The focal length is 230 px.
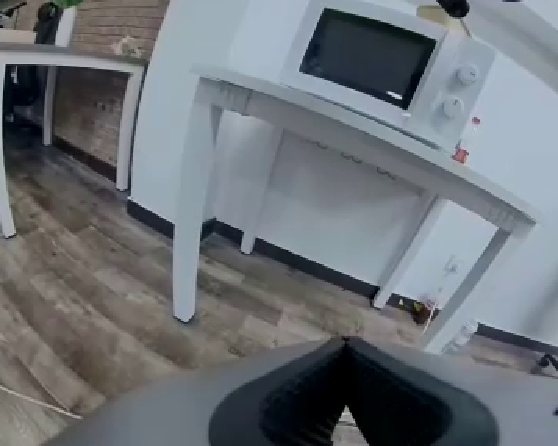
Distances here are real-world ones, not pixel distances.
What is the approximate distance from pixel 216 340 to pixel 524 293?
1532 millimetres

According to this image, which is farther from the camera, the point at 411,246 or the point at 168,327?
the point at 411,246

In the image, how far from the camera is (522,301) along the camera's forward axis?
0.819 m

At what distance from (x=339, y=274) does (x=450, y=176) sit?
87.7 centimetres

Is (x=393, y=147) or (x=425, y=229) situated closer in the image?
(x=393, y=147)

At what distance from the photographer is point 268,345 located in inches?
31.33

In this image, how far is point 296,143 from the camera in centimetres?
99.5

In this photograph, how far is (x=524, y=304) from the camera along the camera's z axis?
2.692ft

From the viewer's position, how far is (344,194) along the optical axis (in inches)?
39.27

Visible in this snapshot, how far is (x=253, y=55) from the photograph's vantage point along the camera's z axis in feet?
2.953

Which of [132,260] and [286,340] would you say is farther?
[132,260]

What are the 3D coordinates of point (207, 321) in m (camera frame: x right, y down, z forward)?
(-0.268, 0.349, 0.829)

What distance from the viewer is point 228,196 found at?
3.959 ft

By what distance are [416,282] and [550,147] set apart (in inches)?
36.70

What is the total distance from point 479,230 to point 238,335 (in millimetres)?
1114

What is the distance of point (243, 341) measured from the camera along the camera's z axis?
31.09 inches

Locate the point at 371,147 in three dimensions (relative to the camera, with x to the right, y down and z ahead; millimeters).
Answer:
(159, -136, 383)

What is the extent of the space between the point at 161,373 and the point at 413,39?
1045mm

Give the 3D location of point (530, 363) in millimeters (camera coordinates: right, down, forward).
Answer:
(1480, 911, 777)

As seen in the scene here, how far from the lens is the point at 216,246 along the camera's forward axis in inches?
48.22

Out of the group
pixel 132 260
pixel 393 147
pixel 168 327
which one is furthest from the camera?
pixel 132 260

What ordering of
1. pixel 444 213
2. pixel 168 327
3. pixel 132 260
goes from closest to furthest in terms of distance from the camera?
pixel 168 327 → pixel 444 213 → pixel 132 260

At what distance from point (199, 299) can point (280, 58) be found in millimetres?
1030
